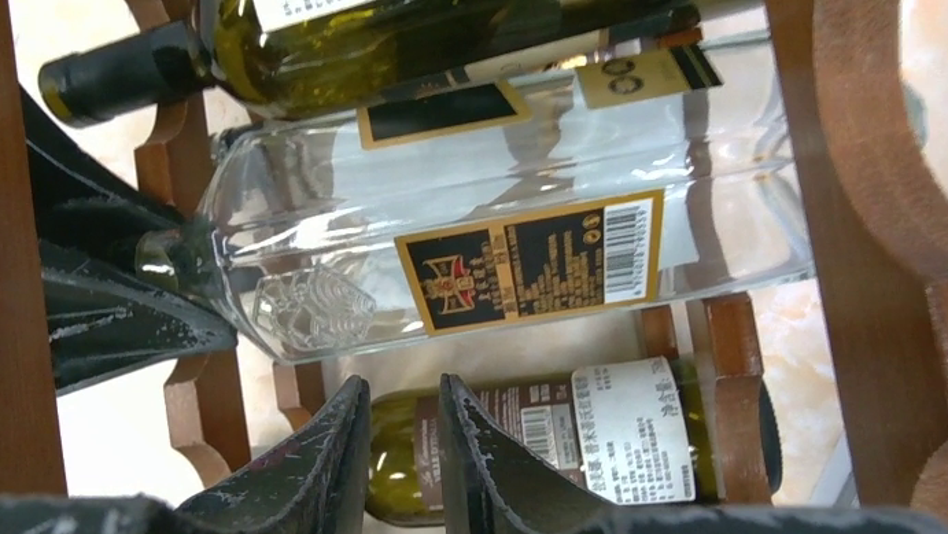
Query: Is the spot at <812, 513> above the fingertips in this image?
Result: no
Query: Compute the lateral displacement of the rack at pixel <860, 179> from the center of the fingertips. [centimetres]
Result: 8.4 centimetres right
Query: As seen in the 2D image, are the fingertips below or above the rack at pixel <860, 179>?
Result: below
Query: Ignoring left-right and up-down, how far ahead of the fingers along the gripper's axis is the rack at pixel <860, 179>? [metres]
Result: 0.005 metres
